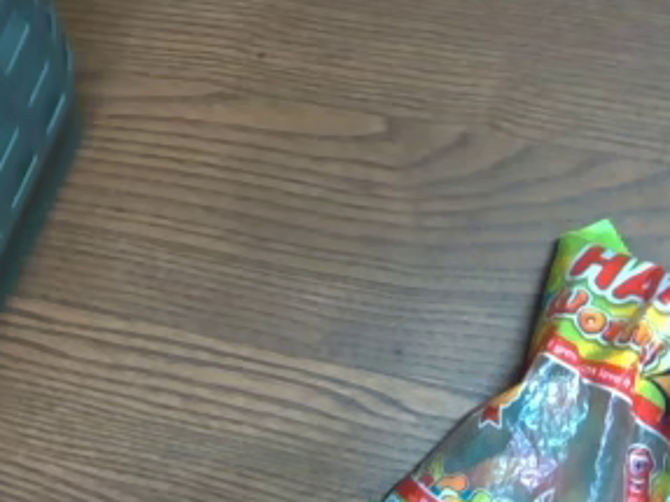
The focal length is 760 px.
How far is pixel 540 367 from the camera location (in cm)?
28.3

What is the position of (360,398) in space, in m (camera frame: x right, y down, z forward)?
(0.011, 0.063, 0.318)

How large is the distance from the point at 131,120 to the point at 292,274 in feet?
0.38

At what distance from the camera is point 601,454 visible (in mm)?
266

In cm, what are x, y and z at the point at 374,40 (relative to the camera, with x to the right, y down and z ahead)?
(2.0, -10.4, 38.6)

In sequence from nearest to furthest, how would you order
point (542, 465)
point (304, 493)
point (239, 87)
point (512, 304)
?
point (542, 465) < point (304, 493) < point (512, 304) < point (239, 87)

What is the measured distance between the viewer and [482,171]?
1.160 ft

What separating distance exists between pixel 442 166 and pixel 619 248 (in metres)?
0.09

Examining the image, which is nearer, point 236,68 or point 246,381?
point 246,381

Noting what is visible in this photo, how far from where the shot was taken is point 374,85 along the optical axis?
0.38m

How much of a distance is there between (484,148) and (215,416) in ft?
0.57

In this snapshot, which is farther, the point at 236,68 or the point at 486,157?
the point at 236,68

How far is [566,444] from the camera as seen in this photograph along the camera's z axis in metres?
0.27

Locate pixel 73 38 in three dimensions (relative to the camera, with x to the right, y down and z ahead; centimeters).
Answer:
(-13.7, -11.0, 40.1)

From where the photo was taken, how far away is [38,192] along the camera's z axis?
1.116 feet

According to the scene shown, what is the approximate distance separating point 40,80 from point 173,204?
8.3 centimetres

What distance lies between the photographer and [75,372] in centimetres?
33.3

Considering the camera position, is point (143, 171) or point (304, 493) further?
point (143, 171)

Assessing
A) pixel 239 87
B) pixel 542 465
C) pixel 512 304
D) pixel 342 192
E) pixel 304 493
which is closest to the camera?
pixel 542 465

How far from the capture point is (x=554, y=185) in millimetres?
348

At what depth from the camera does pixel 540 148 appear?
1.168 ft

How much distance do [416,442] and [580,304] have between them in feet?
0.28

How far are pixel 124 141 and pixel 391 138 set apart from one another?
13.0 centimetres
